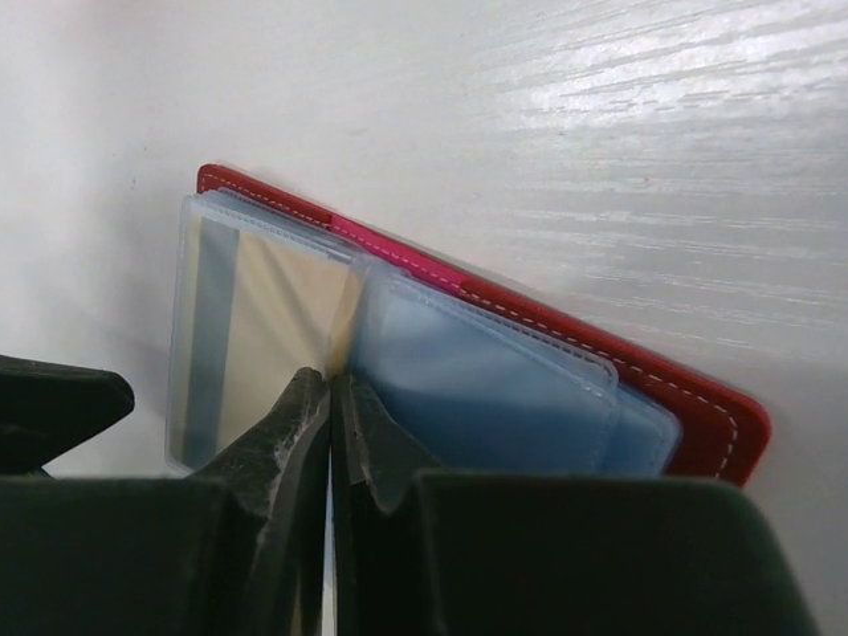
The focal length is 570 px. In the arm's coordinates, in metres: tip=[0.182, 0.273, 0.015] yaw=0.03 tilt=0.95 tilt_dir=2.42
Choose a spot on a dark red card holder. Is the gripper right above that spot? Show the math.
Dark red card holder: at (726, 423)
Going straight down, the gripper lands at: (331, 385)
Error right in the image ~ 0.085 m
Error up in the image ~ 0.015 m (measured in the arm's xy plane; from this camera angle, the point appears below the landing spot)
Image right, in the arm's axes = (cos(yaw), sin(yaw)) = (cos(0.03), sin(0.03)) = (1.000, 0.030)
Image up, in the arm's axes = (-sin(yaw), cos(yaw)) = (-0.030, 1.000)
Move = error right * image right + error up * image up = 0.085 * (1.000, 0.030) + 0.015 * (-0.030, 1.000) = (0.085, 0.018) m
New position = tip + move = (0.182, 0.273) + (0.085, 0.018) = (0.267, 0.291) m
Length of the move = sqrt(0.085**2 + 0.018**2) = 0.087 m
Lined up (within 0.02 m)? 0.087 >= 0.02, so no
